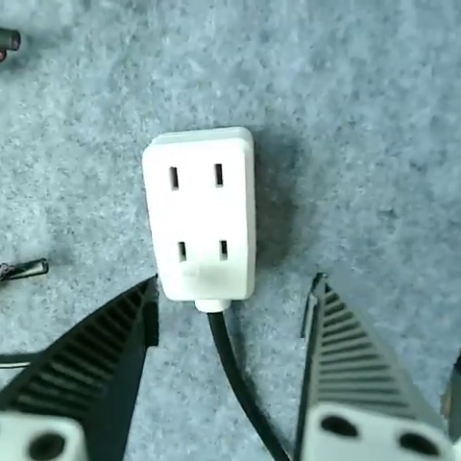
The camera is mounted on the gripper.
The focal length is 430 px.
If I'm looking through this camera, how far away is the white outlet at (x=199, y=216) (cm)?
I'd say 12.2 cm.

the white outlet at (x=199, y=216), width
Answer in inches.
I'd estimate 1.2 in.

